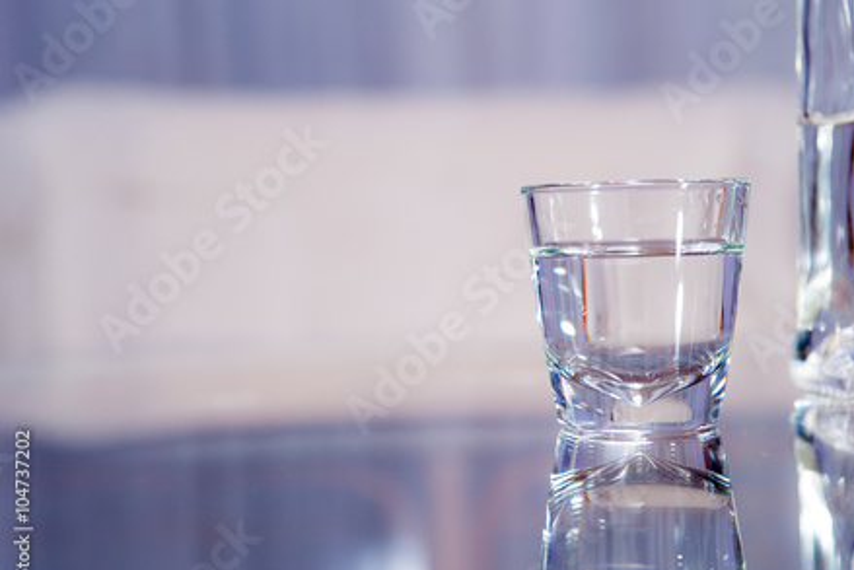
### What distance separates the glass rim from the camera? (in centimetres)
38.8 cm

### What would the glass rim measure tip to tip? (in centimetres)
5.2 cm

